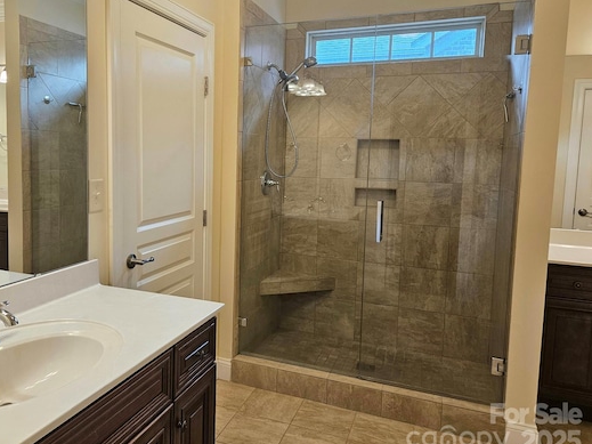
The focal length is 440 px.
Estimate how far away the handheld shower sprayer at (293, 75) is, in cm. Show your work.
Edge pixels: (266, 69), (317, 61)
Real span ≈ 37.3 cm
Apparent span = √((317 - 266)² + (69 - 61)²) = 52 px
Depth = focal length · real span / apparent span = 440 · 37.3 / 52 = 315.6 cm
